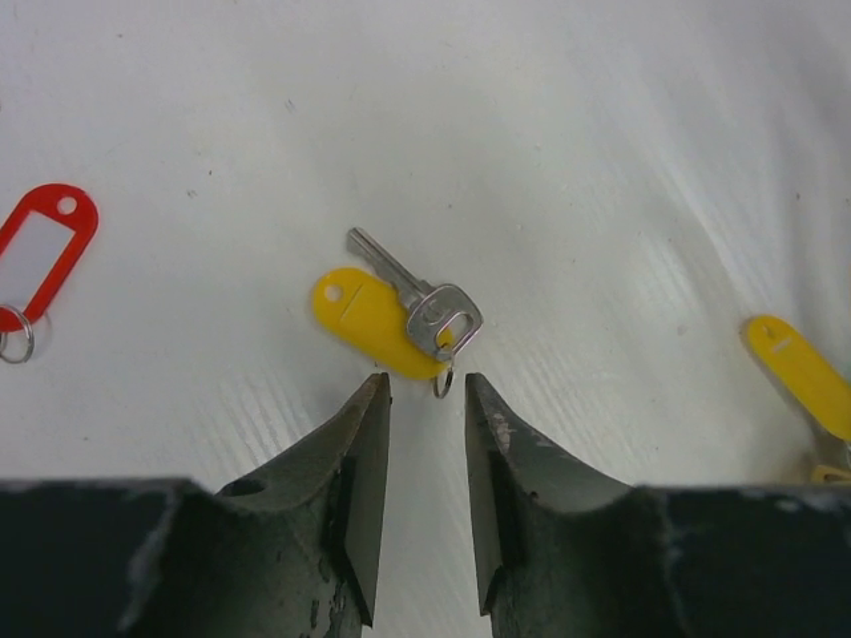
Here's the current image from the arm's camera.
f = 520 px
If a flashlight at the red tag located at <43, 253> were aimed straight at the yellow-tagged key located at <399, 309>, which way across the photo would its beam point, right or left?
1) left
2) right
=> 2
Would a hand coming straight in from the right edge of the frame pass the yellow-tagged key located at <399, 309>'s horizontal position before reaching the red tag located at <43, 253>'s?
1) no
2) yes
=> 2
